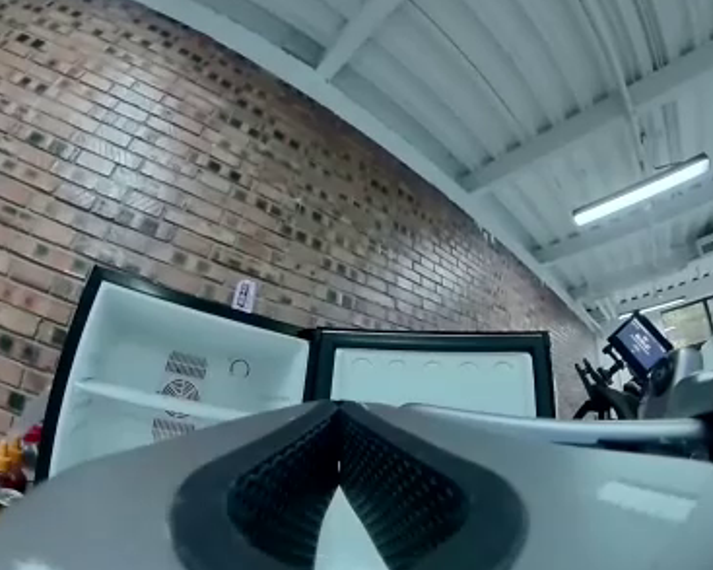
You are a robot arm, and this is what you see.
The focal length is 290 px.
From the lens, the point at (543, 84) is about 5ft away.
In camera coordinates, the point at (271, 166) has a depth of 3ft.
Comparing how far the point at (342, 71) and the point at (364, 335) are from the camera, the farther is the point at (342, 71).
